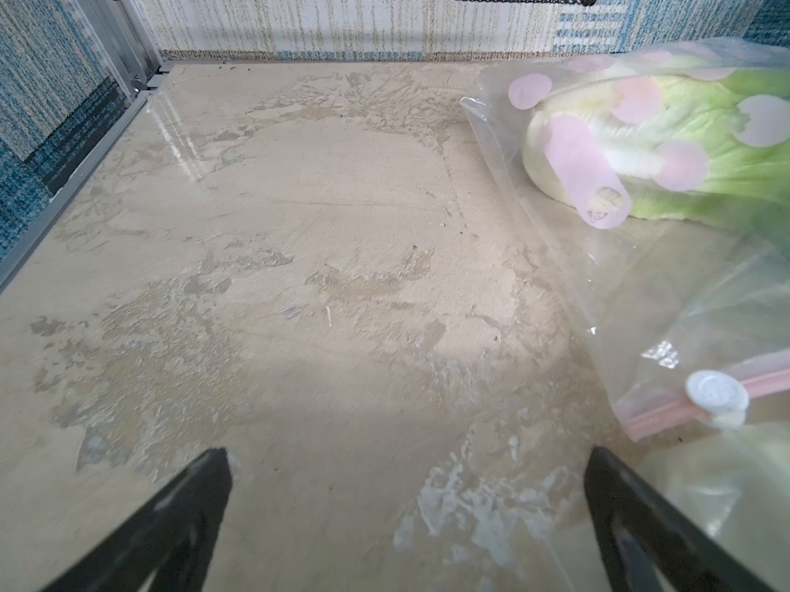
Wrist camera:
How far forward along the gripper's pointing direction does the white slider sit relative to the gripper's fingertips? Answer in mm. Leave out the unit.
27
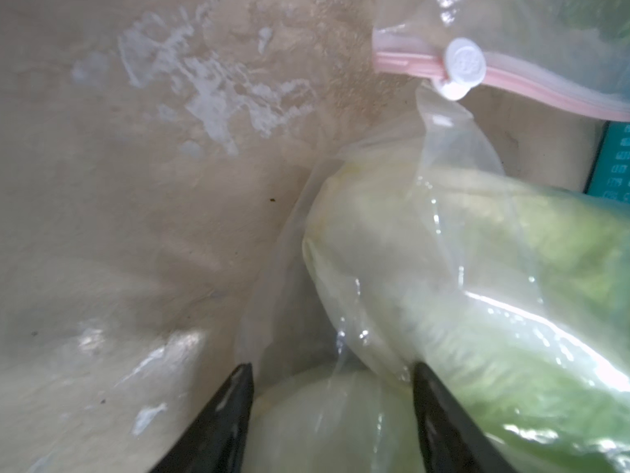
How far forward along the gripper's pointing direction does the pink zip strip at 550,86 sit relative to the gripper's fingertips? Answer in mm. Leave out the unit.
49
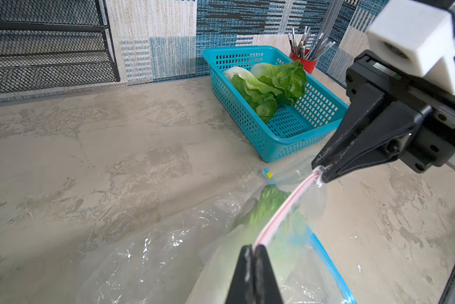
How far forward along the gripper's pointing direction does the blue basket at 292,142 sit relative to the gripper's fingertips? Answer in mm. Leave out the unit.
269
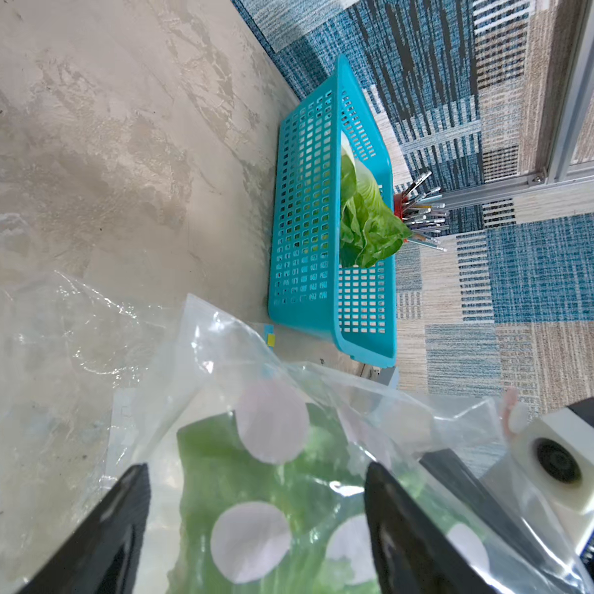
How far forward along the gripper's pointing direction does the blue basket at 307,231 sit relative to the gripper's fingertips? Answer in mm. Leave out the unit.
311
